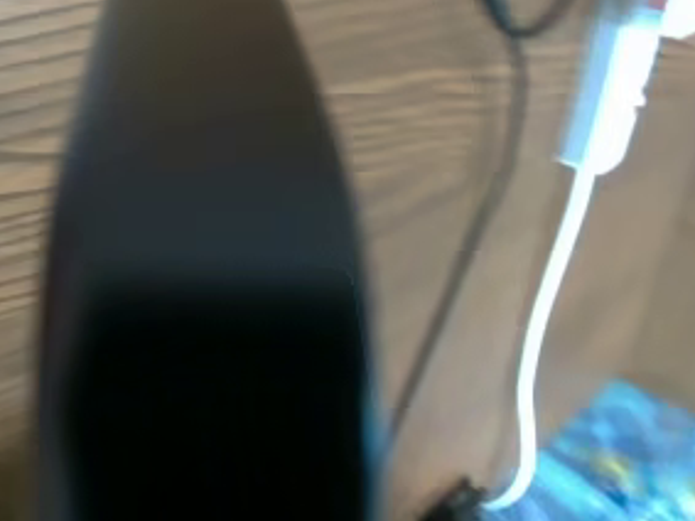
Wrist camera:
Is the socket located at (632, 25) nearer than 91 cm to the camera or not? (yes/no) Yes.
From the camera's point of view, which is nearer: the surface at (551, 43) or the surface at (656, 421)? The surface at (551, 43) is nearer.
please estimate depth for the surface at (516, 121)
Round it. Roughly 51 cm.
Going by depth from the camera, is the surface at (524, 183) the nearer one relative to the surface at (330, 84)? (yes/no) No.
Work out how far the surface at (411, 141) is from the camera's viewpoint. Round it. 42 cm, roughly.
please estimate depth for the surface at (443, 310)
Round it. 53 cm.
